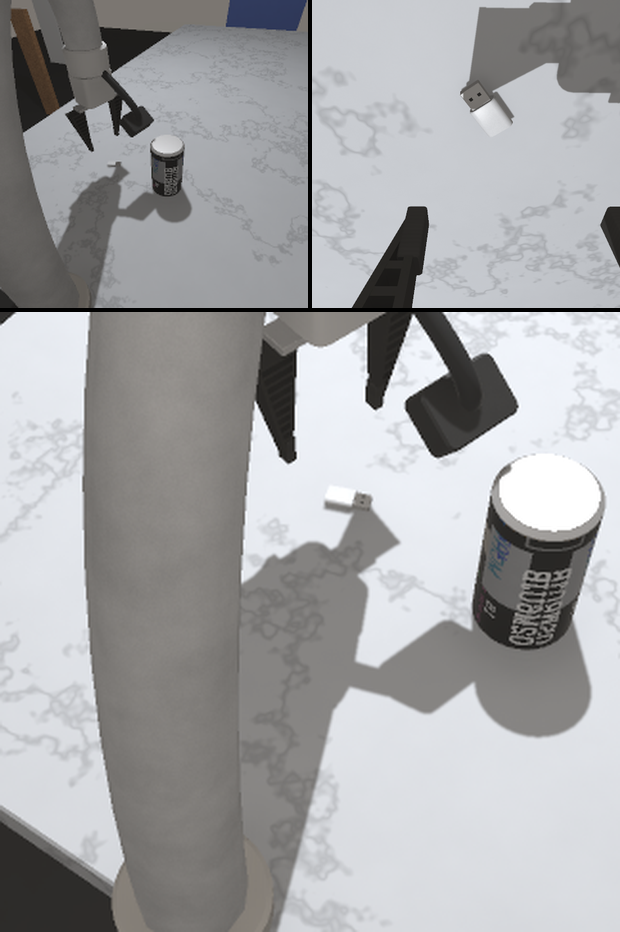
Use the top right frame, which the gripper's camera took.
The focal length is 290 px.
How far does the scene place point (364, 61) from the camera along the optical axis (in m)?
0.149

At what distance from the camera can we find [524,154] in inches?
7.25

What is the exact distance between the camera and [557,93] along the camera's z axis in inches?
6.23

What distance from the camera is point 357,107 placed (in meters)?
0.166

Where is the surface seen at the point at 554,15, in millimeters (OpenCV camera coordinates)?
(42, -65, 134)

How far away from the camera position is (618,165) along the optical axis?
0.188 meters

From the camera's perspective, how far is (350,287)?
289mm

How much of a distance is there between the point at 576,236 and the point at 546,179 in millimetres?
72

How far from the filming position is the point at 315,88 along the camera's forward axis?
6.27 inches

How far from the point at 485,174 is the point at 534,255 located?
10.5cm

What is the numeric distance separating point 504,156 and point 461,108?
4.4 centimetres

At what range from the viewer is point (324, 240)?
0.797 ft

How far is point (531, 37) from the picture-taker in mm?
140

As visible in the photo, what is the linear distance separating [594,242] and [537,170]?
0.323 feet

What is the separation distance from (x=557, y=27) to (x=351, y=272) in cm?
26.4

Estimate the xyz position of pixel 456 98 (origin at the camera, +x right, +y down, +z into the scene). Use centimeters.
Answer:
(-0.5, -3.1, 16.1)

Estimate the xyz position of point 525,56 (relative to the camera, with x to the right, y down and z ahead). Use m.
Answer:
(0.030, -0.050, 0.146)
